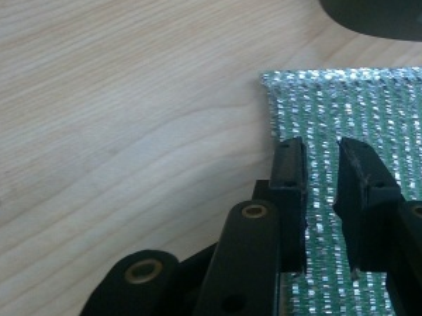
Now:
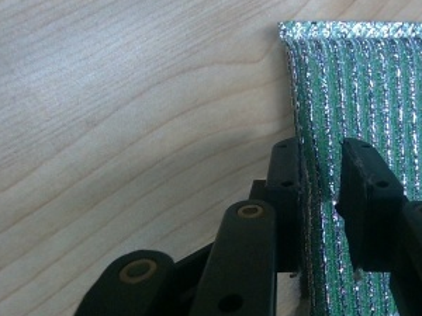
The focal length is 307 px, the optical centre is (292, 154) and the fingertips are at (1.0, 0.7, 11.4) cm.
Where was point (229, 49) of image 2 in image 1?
[224, 96]
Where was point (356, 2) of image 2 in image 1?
[332, 57]
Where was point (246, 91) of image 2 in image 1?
[236, 128]
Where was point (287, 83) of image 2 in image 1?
[270, 121]
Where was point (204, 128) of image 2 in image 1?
[201, 156]
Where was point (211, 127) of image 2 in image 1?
[207, 155]
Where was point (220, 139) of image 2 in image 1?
[213, 166]
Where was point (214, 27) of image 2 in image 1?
[213, 80]
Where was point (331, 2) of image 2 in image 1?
[309, 58]
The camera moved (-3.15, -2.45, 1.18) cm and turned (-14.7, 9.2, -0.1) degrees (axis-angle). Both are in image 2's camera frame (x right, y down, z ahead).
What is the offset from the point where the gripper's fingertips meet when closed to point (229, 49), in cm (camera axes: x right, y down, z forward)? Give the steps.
Same point in image 1: (224, 96)
Lens distortion: small
Corrected for the turn = (224, 96) rotated by (14.7, -9.2, 0.1) degrees = (161, 2)
Shift in x = 161 - 229 = -68 px
Pixels from centre = 161 - 292 = -131 px
Depth = (focal length · move right - pixels from centre · move ahead) / shift = (307 · (-3.15) - (-131) · 1.18) / (-68) = (-967.05 - (-154.58)) / (-68) = -812.47 / (-68) = 11.9 cm
Right of the camera = (x - centre x) · depth / focal length = (229 - 292) · 11.9 / 307 = -2.4 cm
Down from the camera = (y - centre y) · depth / focal length = (49 - 154) · 11.9 / 307 = -4.1 cm
From the fingertips = (right, down, depth) - fingertips = (-2.4, -4.1, 11.9) - (1.0, 0.7, 11.4) = (-3.4, -4.8, 0.5) cm
Between the fingers? no
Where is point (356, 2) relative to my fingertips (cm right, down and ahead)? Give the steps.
Same point in image 1: (332, 57)
Lens distortion: small
Corrected for the turn = (332, 57) rotated by (14.7, -9.2, 0.1) degrees = (284, -38)
Shift in x = 284 - 356 = -72 px
Pixels from centre = 284 - 292 = -8 px
Depth = (focal length · move right - pixels from centre · move ahead) / shift = (307 · (-3.15) - (-8) · 1.18) / (-72) = (-967.05 - (-9.44)) / (-72) = -957.61 / (-72) = 13.3 cm
Right of the camera = (x - centre x) · depth / focal length = (356 - 292) · 13.3 / 307 = 2.8 cm
Down from the camera = (y - centre y) · depth / focal length = (2 - 154) · 13.3 / 307 = -6.6 cm
From the fingertips = (right, down, depth) - fingertips = (2.8, -6.6, 13.3) - (1.0, 0.7, 11.4) = (1.8, -7.3, 1.9) cm
Between the fingers? no
